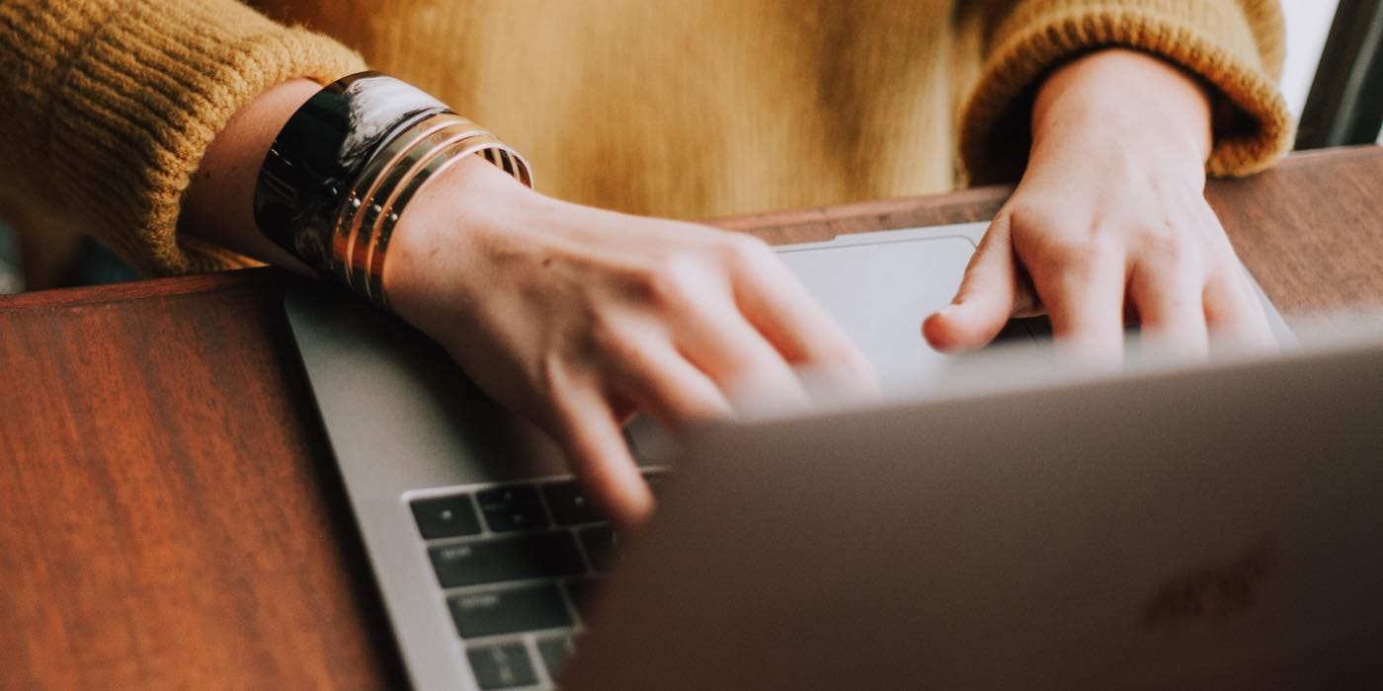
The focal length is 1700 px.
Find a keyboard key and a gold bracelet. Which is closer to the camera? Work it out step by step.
Keyboard key: at (507, 559), depth: about 41.4 cm
Gold bracelet: at (401, 189), depth: about 48.9 cm
Comparison: 41.4 < 48.9
Closer: keyboard key
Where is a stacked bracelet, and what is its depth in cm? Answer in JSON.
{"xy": [363, 172], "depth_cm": 48.5}
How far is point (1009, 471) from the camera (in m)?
0.322
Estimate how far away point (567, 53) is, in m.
0.690
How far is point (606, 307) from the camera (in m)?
0.450
